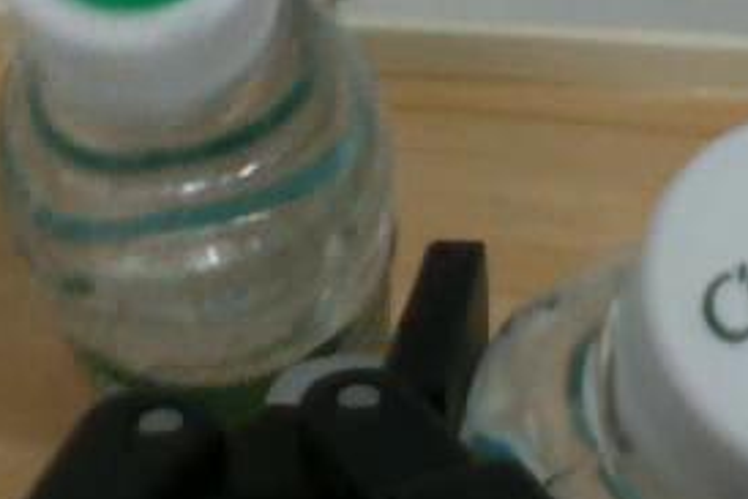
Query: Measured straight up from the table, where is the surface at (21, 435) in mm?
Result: 0
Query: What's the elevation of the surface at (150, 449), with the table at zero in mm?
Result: 216
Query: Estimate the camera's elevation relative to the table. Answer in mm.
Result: 352
